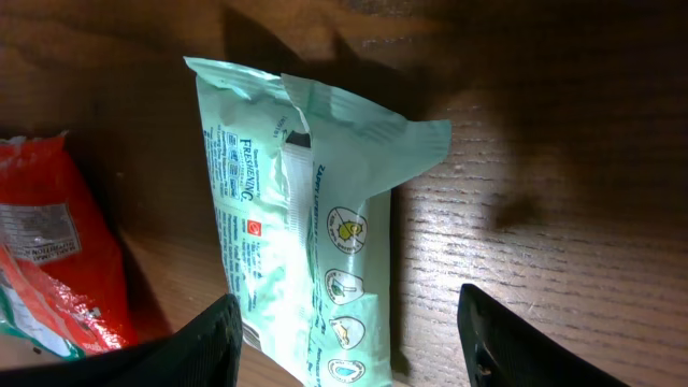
Estimate how far the packet at (302, 197) sits to the left or right of the gripper tips. Approximately 1.1 cm left.
distance from camera to the packet at (302, 197)? About 9.7 cm from the camera.
